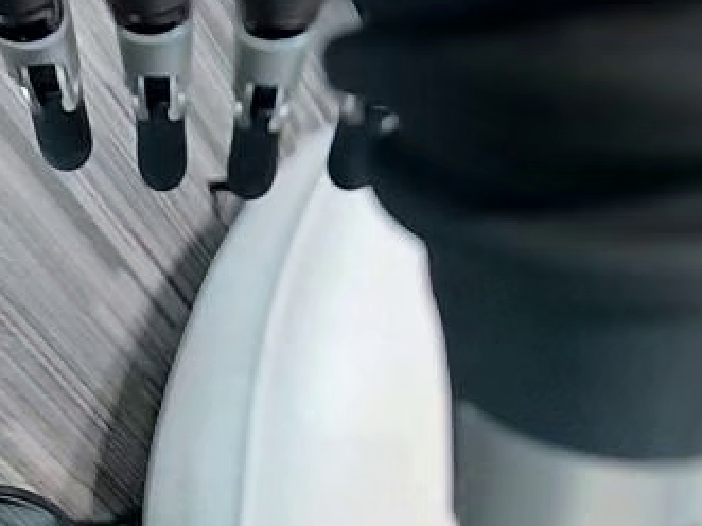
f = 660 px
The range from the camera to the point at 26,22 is 11.4 cm.
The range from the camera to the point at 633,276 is 6.0 cm.
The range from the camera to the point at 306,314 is 64.6 cm.
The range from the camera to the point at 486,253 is 6.5 cm.
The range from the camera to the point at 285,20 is 11.7 cm.
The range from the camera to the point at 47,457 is 65.2 cm.
